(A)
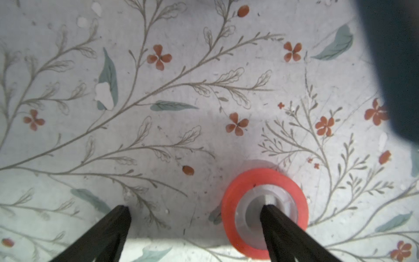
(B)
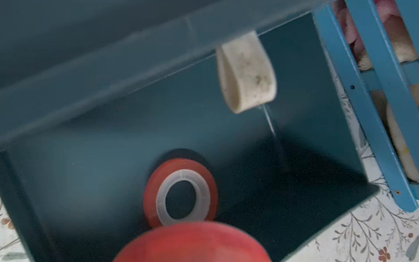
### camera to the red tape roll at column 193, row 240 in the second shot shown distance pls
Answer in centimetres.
8.1

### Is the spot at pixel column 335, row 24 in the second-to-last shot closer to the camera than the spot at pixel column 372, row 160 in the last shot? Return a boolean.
true

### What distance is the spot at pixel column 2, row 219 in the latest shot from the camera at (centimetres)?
21.3

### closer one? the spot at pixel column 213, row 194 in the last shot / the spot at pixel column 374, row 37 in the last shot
spot at pixel column 213, row 194 in the last shot

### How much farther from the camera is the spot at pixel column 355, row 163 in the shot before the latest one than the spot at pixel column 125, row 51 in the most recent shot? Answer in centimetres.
4.9

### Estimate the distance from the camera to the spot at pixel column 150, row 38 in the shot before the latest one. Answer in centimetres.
8.9

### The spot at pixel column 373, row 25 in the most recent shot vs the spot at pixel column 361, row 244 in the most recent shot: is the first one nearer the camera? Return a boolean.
true

